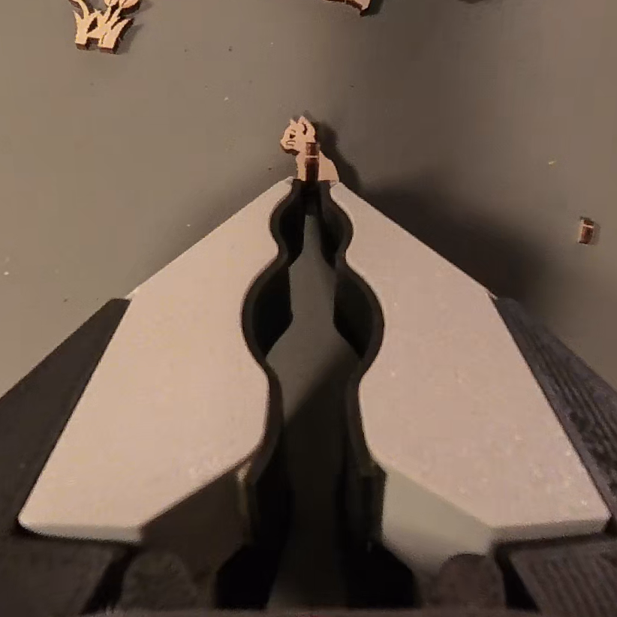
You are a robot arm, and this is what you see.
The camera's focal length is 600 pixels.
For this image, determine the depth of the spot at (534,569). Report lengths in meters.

Roughly 0.063 m

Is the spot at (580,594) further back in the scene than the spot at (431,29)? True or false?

False

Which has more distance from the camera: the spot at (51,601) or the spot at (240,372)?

The spot at (240,372)

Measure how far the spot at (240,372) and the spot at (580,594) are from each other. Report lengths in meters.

Roughly 0.046 m

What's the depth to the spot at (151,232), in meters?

Roughly 0.151 m

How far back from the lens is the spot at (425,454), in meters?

Roughly 0.074 m

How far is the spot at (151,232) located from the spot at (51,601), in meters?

Roughly 0.103 m

